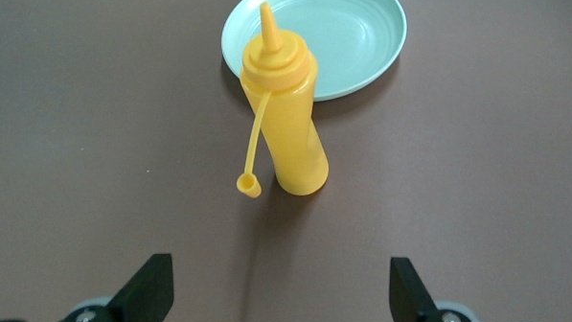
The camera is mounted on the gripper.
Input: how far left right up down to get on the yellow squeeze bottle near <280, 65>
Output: 4 mm left and 89 mm up should do it.
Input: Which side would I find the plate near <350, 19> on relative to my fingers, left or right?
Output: Right.
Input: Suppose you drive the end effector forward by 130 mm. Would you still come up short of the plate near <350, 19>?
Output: yes
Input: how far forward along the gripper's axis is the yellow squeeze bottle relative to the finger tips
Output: The yellow squeeze bottle is 46 mm ahead.
